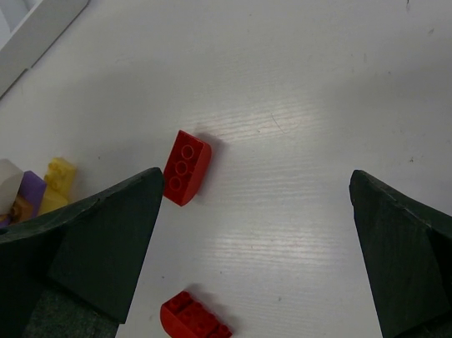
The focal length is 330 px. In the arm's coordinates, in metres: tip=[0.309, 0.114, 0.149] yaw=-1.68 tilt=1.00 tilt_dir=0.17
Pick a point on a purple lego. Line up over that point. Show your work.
Purple lego: pixel (32, 187)
Spot straight below the gripper: (325, 169)
Offset right in the picture ≈ -0.301 m
Offset up in the picture ≈ -0.023 m
Picture right, in the arm's axes = (cos(yaw), sin(yaw)) = (cos(-1.68), sin(-1.68)) = (-0.109, -0.994)
Picture up, in the arm's axes = (-sin(yaw), cos(yaw)) = (0.994, -0.109)
Move = offset right · picture right + offset up · picture up = -0.301 · (-0.109, -0.994) + (-0.023) · (0.994, -0.109) = (0.010, 0.302) m
Target = tip + move = (0.309, 0.114) + (0.010, 0.302) = (0.319, 0.416) m
Length of the move = √(0.010² + 0.302²) = 0.302 m
Lined up to begin with (within 0.02 m)? 0.302 ≥ 0.02, so no
